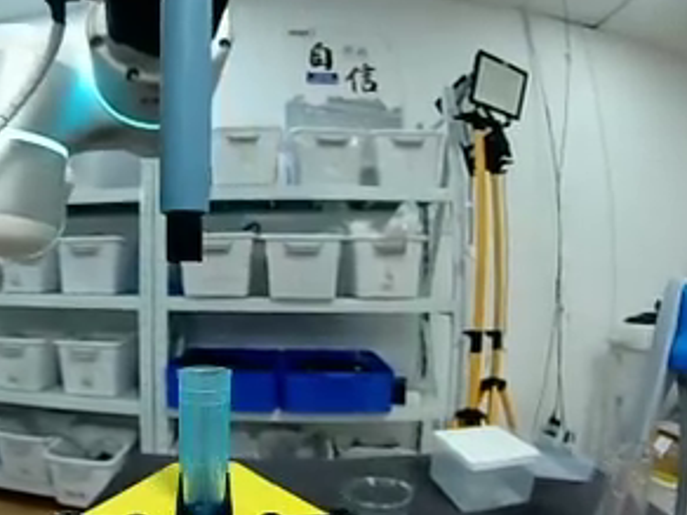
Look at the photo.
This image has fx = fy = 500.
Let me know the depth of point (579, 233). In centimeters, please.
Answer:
Maybe 262 centimetres.
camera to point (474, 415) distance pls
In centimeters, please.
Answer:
Estimated at 173 centimetres.
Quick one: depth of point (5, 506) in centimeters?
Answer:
Looks like 156 centimetres.
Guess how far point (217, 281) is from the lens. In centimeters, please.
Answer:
176 centimetres from the camera.
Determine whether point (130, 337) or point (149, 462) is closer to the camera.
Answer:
Going with point (149, 462).
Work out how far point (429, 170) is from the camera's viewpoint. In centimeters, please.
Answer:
Maybe 193 centimetres.
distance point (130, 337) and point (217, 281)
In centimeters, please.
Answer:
The distance is about 56 centimetres.
